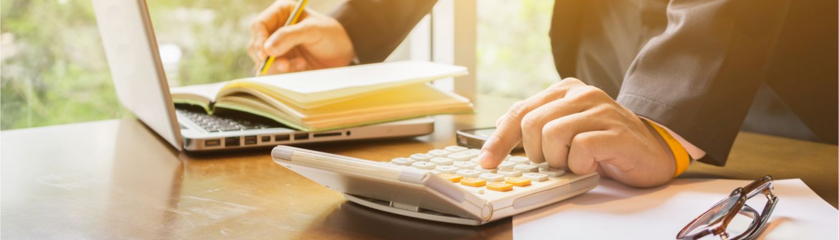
From the camera, how far is the black smartphone? A rough figure will do. Answer in a sentence.
The black smartphone sits about 91 cm away.
which is deeper the spot at (x=567, y=150) or the spot at (x=208, y=140)
Answer in a sentence.
The more distant is the spot at (x=208, y=140).
In this picture, how far from the camera is the laptop keyboard? A rough figure will do. Tell me briefly.
Estimated at 98 cm.
Compute the depth of the open notebook in camera coordinates. A rough figure will do. Tell me briefly.
Roughly 92 cm.
What's the distance to the spot at (x=312, y=132) from the camera position? A rough figure will do. Answer in a sentence.
Its depth is about 93 cm.
